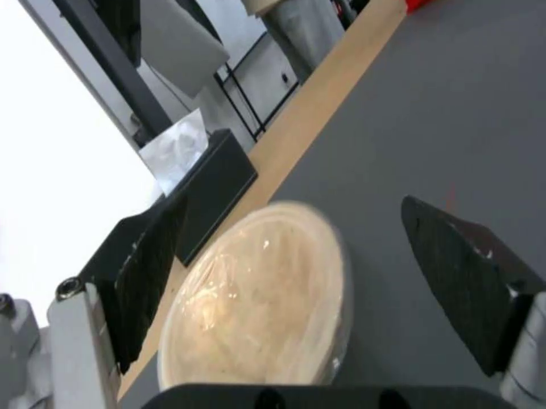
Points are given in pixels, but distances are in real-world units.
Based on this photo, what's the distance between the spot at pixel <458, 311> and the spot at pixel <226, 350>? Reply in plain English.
The distance of the spot at pixel <458, 311> from the spot at pixel <226, 350> is about 0.205 meters.
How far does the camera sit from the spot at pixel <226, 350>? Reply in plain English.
The photo places the spot at pixel <226, 350> at a depth of 0.251 meters.
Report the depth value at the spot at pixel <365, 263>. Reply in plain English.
In this image, the depth of the spot at pixel <365, 263> is roughly 0.255 meters.
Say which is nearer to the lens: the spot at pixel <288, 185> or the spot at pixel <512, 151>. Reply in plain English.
Of the spot at pixel <288, 185> and the spot at pixel <512, 151>, nearest the camera position is the spot at pixel <512, 151>.
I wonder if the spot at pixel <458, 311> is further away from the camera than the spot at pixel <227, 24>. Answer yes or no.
No.
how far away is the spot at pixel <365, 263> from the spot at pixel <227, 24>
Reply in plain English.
The spot at pixel <227, 24> and the spot at pixel <365, 263> sit about 2.695 meters from each other.
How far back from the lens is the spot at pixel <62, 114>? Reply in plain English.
In this image, the depth of the spot at pixel <62, 114> is roughly 0.552 meters.
